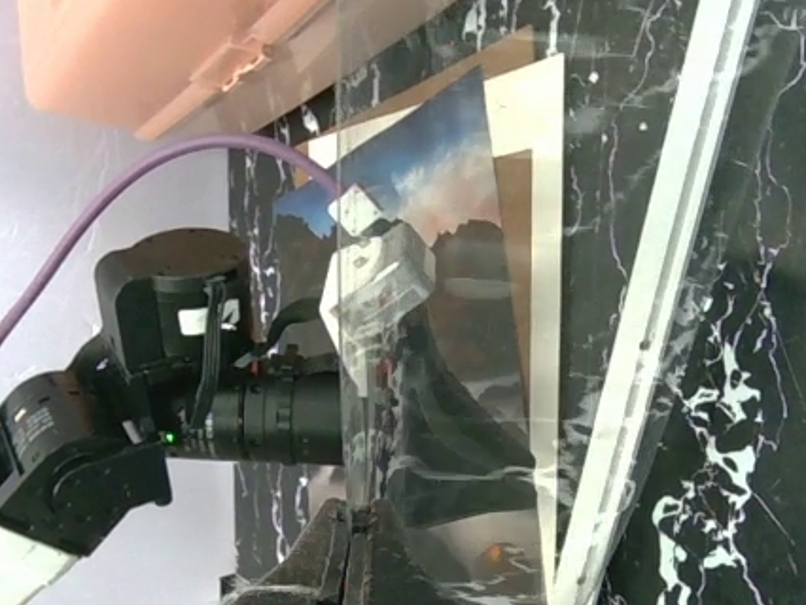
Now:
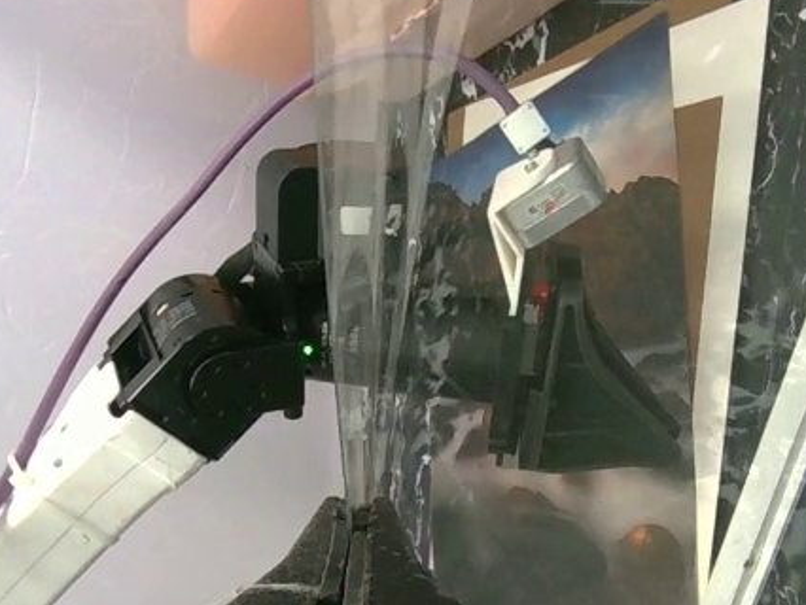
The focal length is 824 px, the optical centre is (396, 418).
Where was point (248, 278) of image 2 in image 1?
[105, 365]
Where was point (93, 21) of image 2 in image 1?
out of view
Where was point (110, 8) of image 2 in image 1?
out of view
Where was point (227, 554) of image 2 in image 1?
[123, 587]
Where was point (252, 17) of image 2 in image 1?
[87, 73]
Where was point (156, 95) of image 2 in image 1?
[1, 141]
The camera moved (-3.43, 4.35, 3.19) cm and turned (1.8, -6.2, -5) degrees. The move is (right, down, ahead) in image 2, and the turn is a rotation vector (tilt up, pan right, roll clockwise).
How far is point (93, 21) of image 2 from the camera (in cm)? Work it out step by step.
In image 1: out of view, so can't triangulate
Depth ≈ 73.3 cm
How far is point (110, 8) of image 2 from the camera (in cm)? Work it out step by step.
In image 1: out of view, so can't triangulate
Depth ≈ 73.7 cm
